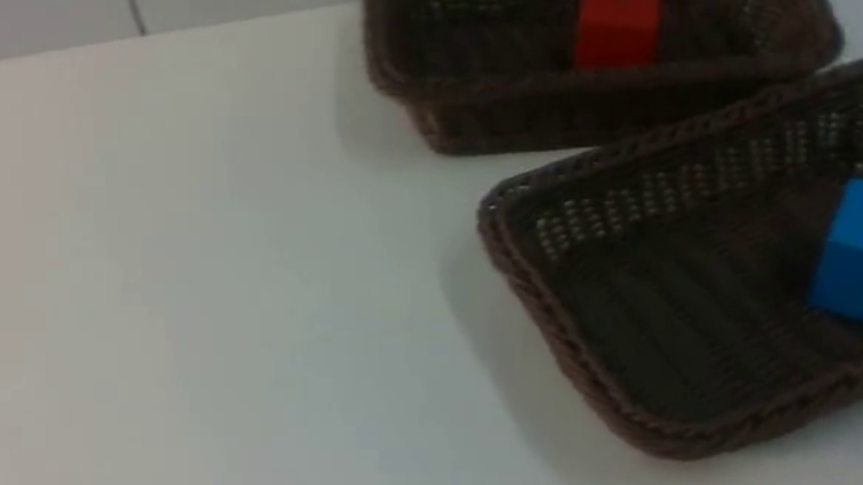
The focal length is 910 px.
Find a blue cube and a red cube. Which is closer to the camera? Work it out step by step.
Blue cube: pixel (859, 284), depth ≈ 46.7 cm
Red cube: pixel (621, 14), depth ≈ 58.2 cm
Comparison: 46.7 < 58.2
Closer: blue cube
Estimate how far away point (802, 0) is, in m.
0.59
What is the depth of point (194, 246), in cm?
56.9
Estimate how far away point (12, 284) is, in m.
0.56
